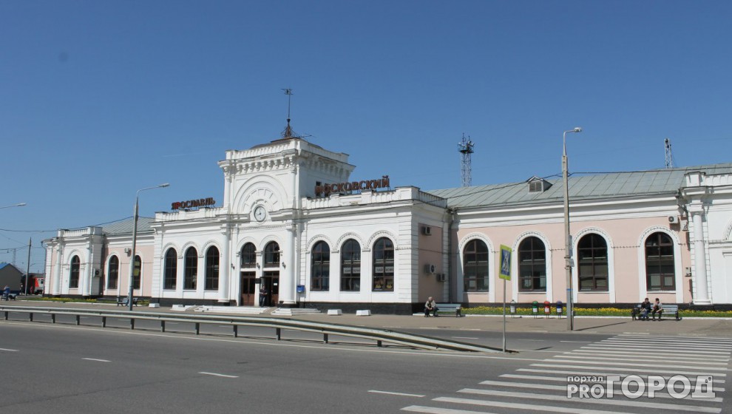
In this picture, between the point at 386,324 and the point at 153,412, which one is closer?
the point at 153,412

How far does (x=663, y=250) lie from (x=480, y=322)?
37.7 ft

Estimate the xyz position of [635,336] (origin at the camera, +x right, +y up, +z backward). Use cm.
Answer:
(984, -471, -2212)

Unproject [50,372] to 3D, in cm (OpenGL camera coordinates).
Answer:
(-629, -330, -1209)

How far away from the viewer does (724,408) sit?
8531 millimetres

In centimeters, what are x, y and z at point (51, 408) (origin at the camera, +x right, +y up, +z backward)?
(-452, -290, -870)

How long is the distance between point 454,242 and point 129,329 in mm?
22375

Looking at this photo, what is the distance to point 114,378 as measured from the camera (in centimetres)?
1143

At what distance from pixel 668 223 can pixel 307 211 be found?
22.2 meters

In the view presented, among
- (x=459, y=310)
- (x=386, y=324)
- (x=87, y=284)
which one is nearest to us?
(x=386, y=324)

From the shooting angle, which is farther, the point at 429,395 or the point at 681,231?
the point at 681,231

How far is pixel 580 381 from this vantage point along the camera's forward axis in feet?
35.4

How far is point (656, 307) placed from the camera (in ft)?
96.4

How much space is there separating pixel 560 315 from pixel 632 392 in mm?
24715

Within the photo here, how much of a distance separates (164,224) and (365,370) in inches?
1615

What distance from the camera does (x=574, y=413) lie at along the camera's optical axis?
8117 millimetres

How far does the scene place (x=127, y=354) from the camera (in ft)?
50.1

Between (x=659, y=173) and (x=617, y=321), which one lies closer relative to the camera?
(x=617, y=321)

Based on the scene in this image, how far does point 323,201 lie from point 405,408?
3279 cm

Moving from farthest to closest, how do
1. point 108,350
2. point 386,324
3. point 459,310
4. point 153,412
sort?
point 459,310 > point 386,324 > point 108,350 > point 153,412

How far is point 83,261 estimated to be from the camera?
58.5m

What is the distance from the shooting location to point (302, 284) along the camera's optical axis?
136 feet

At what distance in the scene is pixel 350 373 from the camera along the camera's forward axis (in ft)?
39.4
